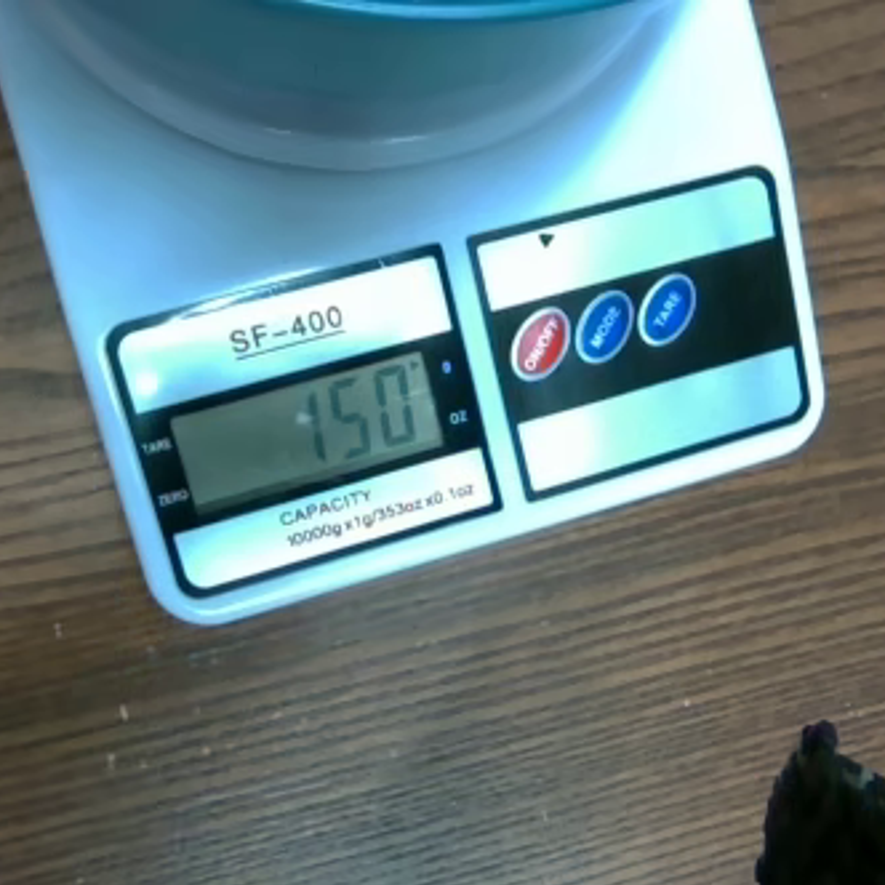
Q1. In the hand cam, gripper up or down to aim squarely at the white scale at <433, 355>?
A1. That's a move up.

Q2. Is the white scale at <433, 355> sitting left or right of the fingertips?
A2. Pretty sure it's right.

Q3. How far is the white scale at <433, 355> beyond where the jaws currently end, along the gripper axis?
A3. 10.0 cm or so.

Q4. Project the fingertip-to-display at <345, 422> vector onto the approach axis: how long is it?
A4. 9.3 cm or so.

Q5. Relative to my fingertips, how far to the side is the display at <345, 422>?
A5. About 0.5 cm to the left, I think.

